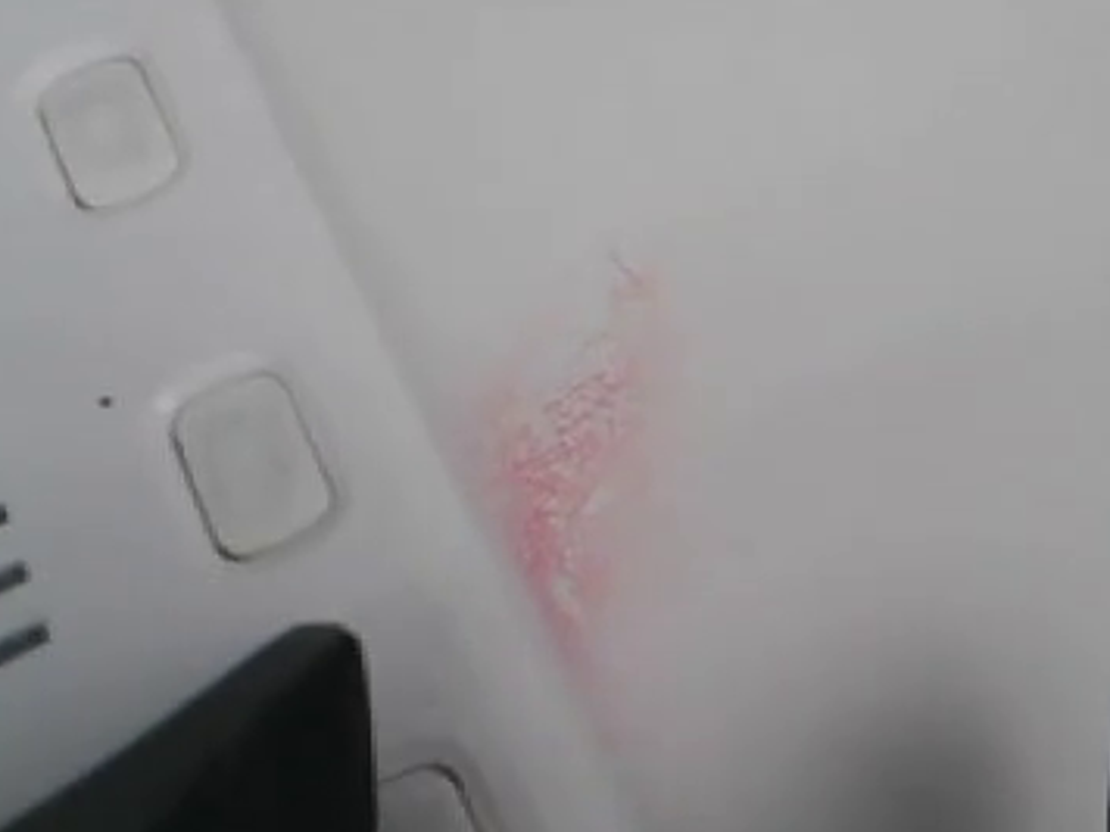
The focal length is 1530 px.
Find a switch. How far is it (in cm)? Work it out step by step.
Position in the image: (250, 465)
Endpoints: (191, 491), (311, 439)
Span in pixels = √((311 - 191)² + (491 - 439)²) = 131 px
Actual span ≈ 1.2 cm
Depth = focal length × actual span / span in pixels = 1530 × 1.2 / 131 = 14.0 cm
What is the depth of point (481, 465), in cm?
17.1
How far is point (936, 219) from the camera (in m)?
0.178
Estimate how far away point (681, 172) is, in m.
0.183
